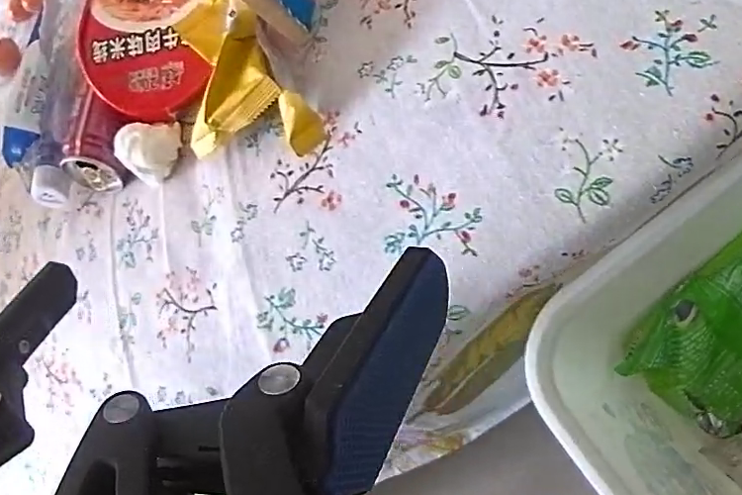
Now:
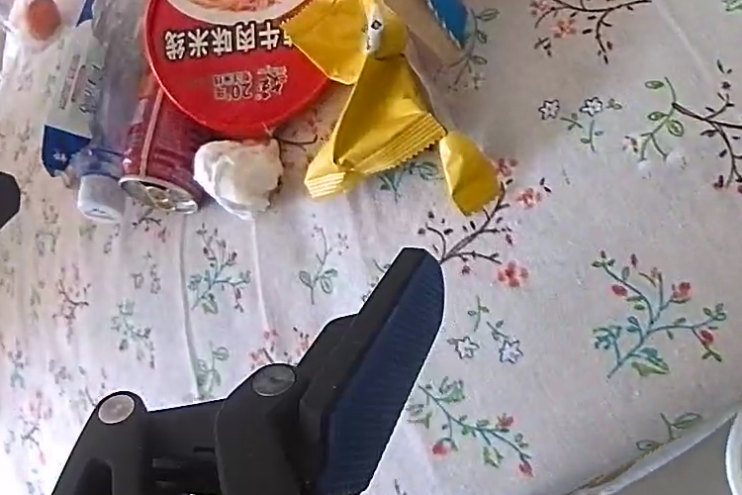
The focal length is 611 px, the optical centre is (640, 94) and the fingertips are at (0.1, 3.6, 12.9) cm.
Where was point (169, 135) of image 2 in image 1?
[97, 123]
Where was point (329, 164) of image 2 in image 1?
[203, 126]
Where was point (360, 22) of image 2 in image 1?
[225, 15]
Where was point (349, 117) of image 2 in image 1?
[214, 87]
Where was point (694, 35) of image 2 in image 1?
out of view
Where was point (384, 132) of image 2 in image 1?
[238, 94]
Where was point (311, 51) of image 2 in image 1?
[198, 46]
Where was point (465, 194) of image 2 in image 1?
[299, 140]
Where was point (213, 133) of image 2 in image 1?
[129, 118]
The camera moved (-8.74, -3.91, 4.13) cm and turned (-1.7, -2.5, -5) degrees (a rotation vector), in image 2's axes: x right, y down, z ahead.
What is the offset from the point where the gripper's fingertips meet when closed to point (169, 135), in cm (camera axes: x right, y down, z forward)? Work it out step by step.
In image 1: (97, 123)
Lens distortion: too large to triangulate
Depth: about 23.3 cm
Right of the camera: about -23.0 cm
Down from the camera: about 2.0 cm
From the fingertips = (right, down, depth) - fingertips = (-23.0, 2.0, 23.3) - (0.1, 3.6, 12.9) = (-23.1, -1.6, 10.4) cm
Would the fingertips close on that exact spot? no
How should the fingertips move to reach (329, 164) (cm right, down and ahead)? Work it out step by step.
In image 1: (203, 126)
Lens distortion: too large to triangulate
Depth: about 22.1 cm
Right of the camera: about -12.4 cm
Down from the camera: about 2.8 cm
From the fingertips = (right, down, depth) - fingertips = (-12.4, 2.8, 22.1) - (0.1, 3.6, 12.9) = (-12.5, -0.8, 9.2) cm
Would the fingertips close on that exact spot? no
